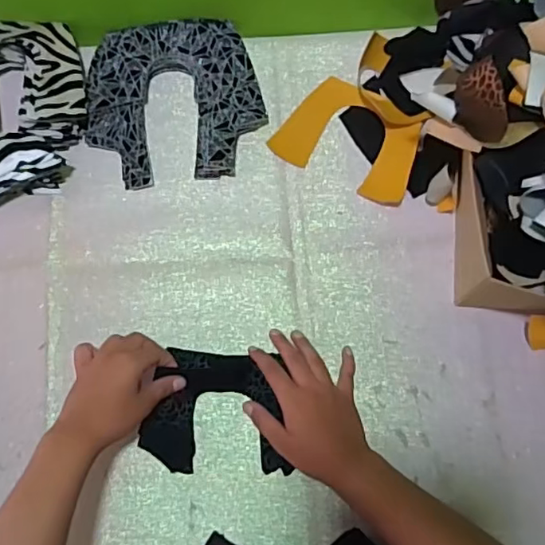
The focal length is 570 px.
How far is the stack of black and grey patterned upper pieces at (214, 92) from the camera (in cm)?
64.4
